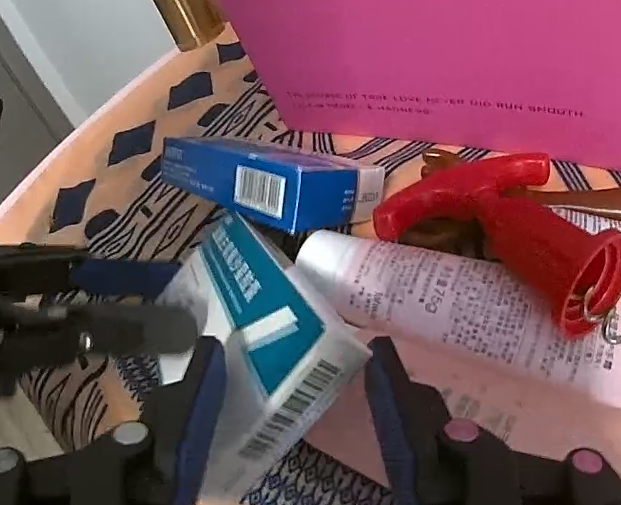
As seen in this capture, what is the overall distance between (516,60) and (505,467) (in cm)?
16.4

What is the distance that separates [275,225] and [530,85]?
130mm

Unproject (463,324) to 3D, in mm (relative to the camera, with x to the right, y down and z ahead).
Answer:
(51, 24, 138)

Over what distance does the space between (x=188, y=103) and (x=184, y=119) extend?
0.029 m

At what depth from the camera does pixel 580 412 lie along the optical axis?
0.353 feet

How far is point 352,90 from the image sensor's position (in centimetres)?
23.3

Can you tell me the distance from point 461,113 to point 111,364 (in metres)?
0.220

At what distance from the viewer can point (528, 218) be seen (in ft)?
0.439

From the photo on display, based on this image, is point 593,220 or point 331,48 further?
point 331,48

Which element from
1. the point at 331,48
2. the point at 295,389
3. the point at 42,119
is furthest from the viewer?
the point at 42,119

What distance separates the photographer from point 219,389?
0.106 m

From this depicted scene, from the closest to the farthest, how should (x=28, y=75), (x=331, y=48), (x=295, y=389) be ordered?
(x=295, y=389)
(x=331, y=48)
(x=28, y=75)

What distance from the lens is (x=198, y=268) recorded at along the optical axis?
171mm

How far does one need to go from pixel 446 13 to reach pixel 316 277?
0.125 metres

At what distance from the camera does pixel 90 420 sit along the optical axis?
0.182 m

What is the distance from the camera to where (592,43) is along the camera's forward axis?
5.31 inches

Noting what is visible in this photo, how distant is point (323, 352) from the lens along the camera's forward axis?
11.1 cm

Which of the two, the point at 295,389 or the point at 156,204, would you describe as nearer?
the point at 295,389

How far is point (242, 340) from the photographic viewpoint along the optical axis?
130 mm

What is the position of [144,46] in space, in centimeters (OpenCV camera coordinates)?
(-36.1, -45.0, 83.7)

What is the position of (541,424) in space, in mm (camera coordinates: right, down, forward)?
(67, 50, 107)

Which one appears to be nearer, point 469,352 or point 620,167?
point 469,352

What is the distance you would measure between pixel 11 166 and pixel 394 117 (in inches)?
54.40
